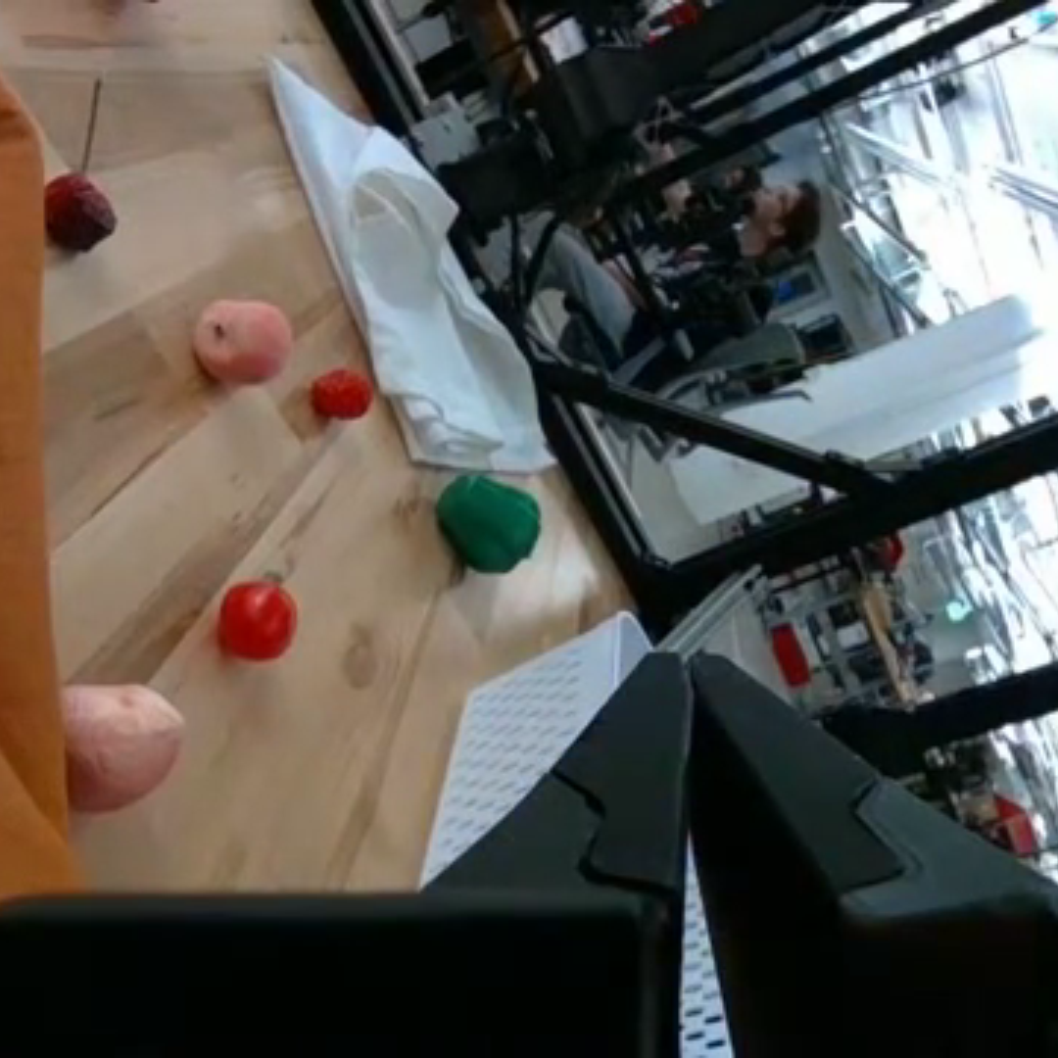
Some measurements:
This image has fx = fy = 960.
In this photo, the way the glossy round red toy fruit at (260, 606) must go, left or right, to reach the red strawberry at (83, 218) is left.
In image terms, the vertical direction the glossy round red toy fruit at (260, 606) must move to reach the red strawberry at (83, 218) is up.
